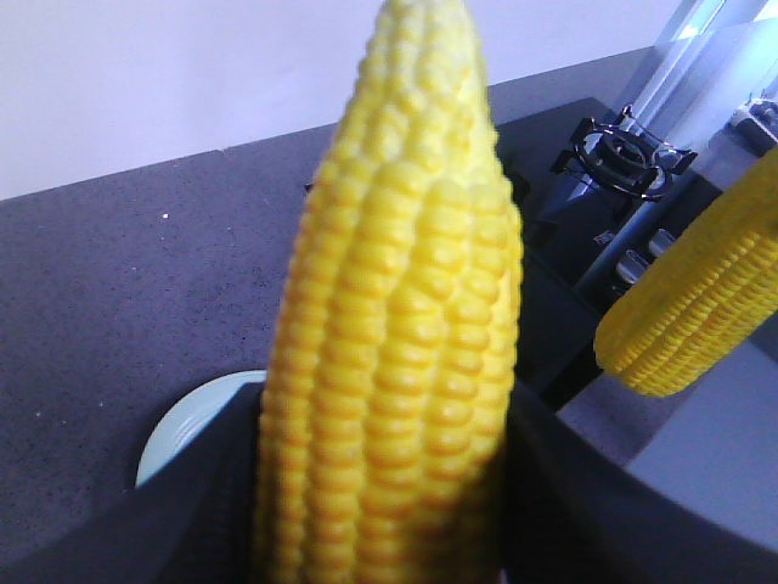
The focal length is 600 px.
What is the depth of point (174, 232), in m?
0.656
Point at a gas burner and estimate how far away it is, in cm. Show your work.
Location: (620, 157)
Edge pixels: (577, 128), (664, 191)
Size in the image = √((664 − 577)² + (191 − 128)²) = 107 px
Real size ≈ 17.7 cm
Depth = focal length × real size / size in the image = 600 × 17.7 / 107 = 99.3 cm
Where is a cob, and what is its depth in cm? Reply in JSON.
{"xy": [709, 291], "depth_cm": 25.2}
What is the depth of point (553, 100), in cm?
112.7
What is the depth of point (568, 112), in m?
1.110
